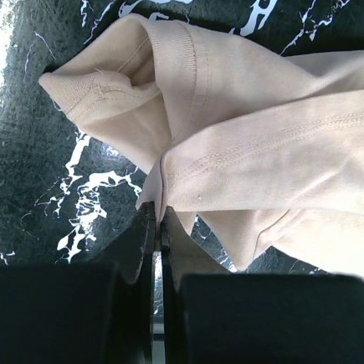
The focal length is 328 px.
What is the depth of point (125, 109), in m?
0.192
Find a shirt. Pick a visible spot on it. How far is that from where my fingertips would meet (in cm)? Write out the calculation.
Where the fingertips would meet: at (160, 208), depth ≈ 14.9 cm
Shirt: at (272, 147), depth ≈ 18.2 cm
Forward = object depth − fingertip depth = 18.2 − 14.9 = 3.3 cm
Right of the fingertips ≈ 6.2 cm
Down from the fingertips ≈ -3.0 cm
Total distance = √(forward² + right² + down²) = √(3.3² + 6.2² + (-3.0)²) = 7.6 cm
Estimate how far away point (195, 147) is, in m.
0.171
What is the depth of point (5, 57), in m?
0.177
